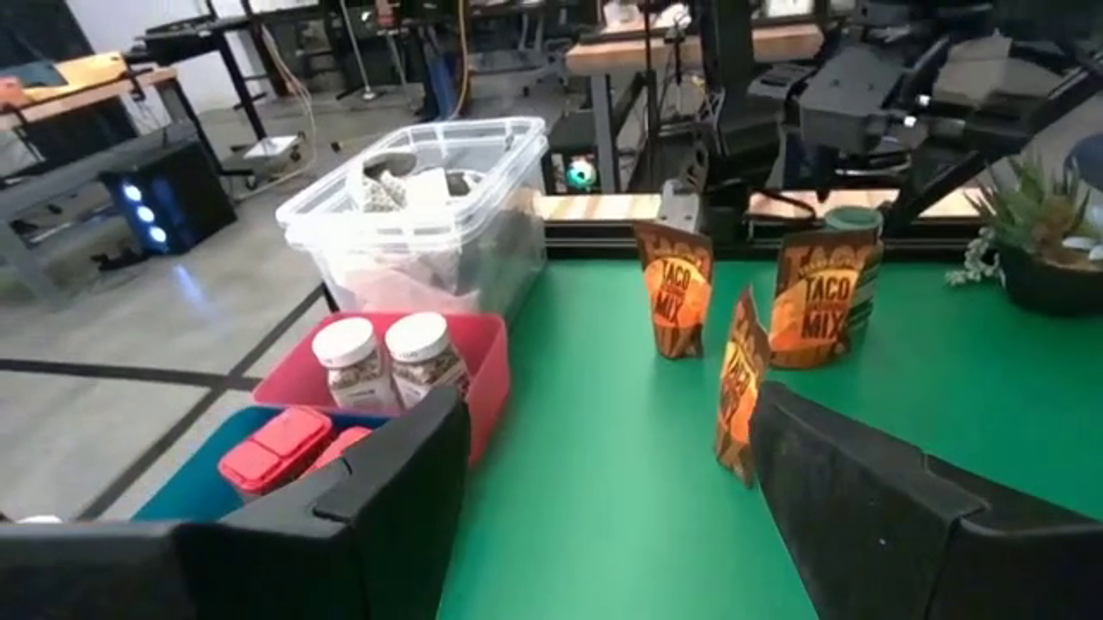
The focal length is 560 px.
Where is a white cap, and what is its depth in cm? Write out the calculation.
Position in the image: (342, 345)
Endpoints: (317, 356), (373, 328)
Apparent span = sqrt((373 - 317)**2 + (356 - 328)**2) = 63 px
True span ~ 4.3 cm
Depth = focal length * true span / apparent span = 560 * 4.3 / 63 = 38.2 cm
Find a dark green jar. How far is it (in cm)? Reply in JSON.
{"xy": [848, 217], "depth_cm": 45.2}
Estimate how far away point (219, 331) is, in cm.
226.8
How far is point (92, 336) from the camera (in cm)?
238.7
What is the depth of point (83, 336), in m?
2.397
